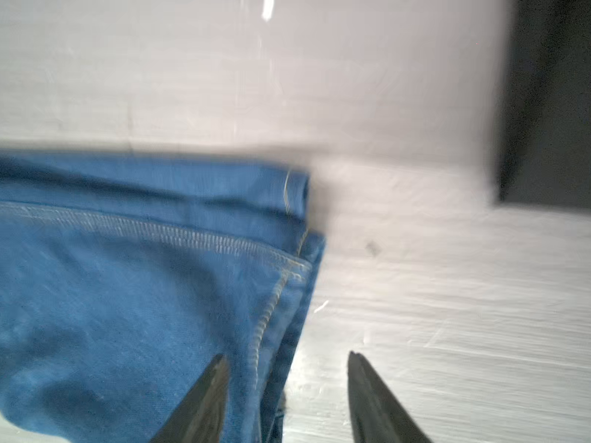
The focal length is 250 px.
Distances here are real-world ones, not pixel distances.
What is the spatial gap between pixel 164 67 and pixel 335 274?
19.8cm

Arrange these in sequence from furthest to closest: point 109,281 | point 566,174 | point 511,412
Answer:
1. point 511,412
2. point 109,281
3. point 566,174

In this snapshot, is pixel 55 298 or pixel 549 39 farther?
pixel 55 298

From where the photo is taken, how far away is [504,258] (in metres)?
0.188

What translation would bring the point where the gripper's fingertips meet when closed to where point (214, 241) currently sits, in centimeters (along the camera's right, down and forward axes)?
(-5.8, -3.7, 9.2)

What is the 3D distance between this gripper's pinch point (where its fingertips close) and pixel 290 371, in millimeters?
133

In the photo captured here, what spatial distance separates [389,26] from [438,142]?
8.3 cm

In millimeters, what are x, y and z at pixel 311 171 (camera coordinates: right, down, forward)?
(11, -35, 188)

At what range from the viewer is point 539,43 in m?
0.156

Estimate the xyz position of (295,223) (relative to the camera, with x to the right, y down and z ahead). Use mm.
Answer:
(-1, 2, 183)

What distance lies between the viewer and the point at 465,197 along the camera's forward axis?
0.606ft

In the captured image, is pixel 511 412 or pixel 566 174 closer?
pixel 566 174

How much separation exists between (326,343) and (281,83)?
19.4cm

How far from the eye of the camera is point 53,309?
18.3 cm

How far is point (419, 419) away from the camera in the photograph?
0.678ft

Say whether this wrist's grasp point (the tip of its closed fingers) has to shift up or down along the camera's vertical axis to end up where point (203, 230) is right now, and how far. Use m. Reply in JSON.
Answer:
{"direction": "up", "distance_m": 0.045}

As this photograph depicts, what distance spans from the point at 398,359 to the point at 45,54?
35.9 cm

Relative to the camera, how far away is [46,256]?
186 millimetres

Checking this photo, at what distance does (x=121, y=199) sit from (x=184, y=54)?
11.3cm

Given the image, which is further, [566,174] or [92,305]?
[92,305]

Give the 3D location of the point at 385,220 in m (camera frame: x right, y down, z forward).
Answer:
(0.068, 0.000, 0.190)

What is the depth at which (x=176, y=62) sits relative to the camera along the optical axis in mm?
185

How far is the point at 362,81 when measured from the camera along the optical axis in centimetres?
18.0

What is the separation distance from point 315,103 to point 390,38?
0.215 ft

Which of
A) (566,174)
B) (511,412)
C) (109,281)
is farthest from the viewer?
(511,412)

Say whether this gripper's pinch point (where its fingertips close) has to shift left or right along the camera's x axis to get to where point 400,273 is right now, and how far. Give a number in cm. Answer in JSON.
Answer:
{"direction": "right", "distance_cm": 8.4}

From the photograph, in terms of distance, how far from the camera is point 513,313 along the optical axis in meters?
0.192
